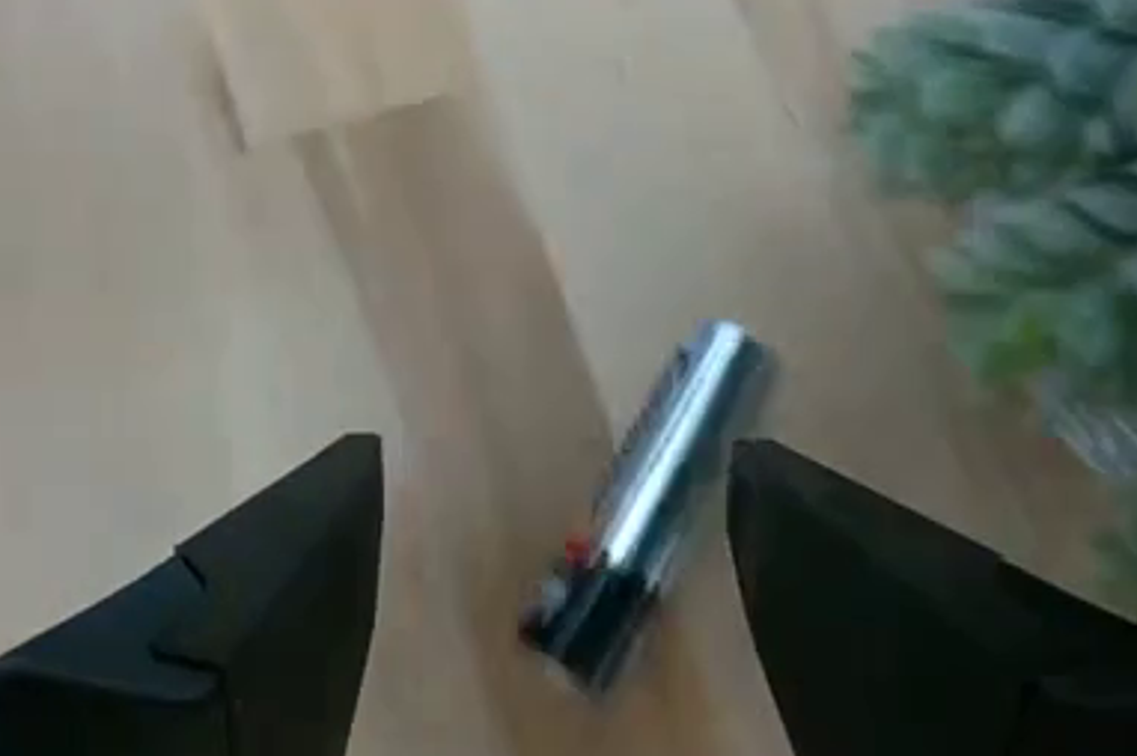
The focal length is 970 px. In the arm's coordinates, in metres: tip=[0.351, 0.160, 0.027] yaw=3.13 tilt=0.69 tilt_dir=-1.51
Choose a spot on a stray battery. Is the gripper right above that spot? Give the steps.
Stray battery: at (605, 584)
Going straight down, the gripper lands at: (564, 513)
Gap right in the image ≈ 0.004 m
Gap up in the image ≈ -0.010 m
Image right, in the arm's axes = (cos(yaw), sin(yaw)) = (cos(3.13), sin(3.13)) = (-1.000, 0.012)
Image up, in the arm's axes = (-sin(yaw), cos(yaw)) = (-0.012, -1.000)
Move = gap right × image right + gap up × image up = 0.004 × (-1.000, 0.012) + (-0.010) × (-0.012, -1.000) = (-0.004, 0.010) m
Goal = tip + move = (0.351, 0.160) + (-0.004, 0.010) = (0.347, 0.170) m
Distance to move = √((-0.004)² + 0.010²) = 0.011 m
Lined up (within 0.02 m)? 0.011 < 0.02, so yes
